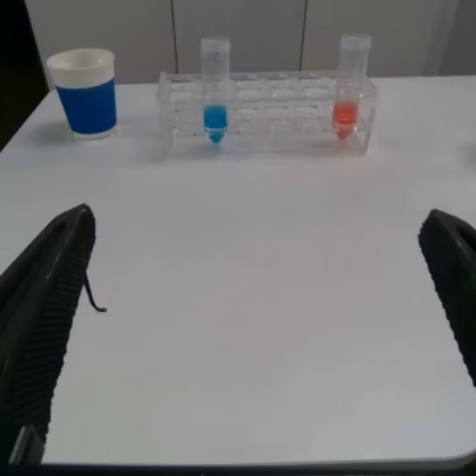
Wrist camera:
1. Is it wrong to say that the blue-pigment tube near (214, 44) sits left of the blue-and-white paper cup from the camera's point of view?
yes
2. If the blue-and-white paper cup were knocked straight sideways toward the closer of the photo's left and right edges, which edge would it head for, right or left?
left
